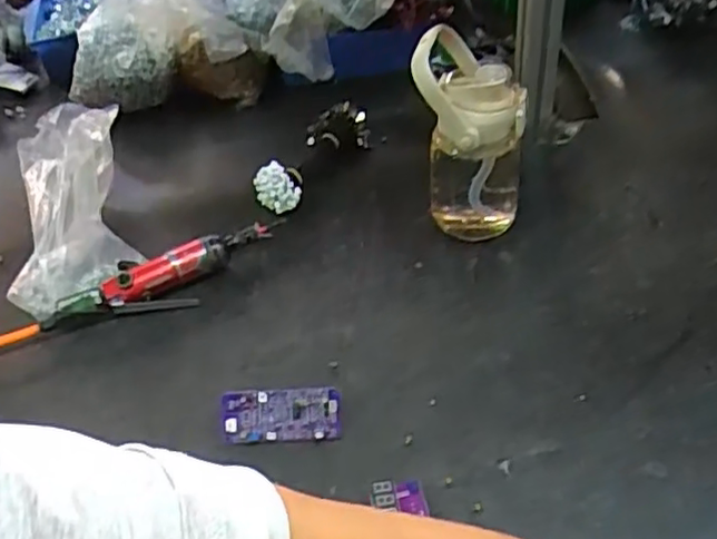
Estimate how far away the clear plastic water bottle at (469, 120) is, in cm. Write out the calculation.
Endpoints: (448, 25), (479, 241)
True span ≈ 24.3 cm
Apparent span = √((479 − 448)² + (241 − 25)²) = 218 px
Focal length ≈ 730 px
Depth = focal length × true span / apparent span = 730 × 24.3 / 218 = 81.4 cm
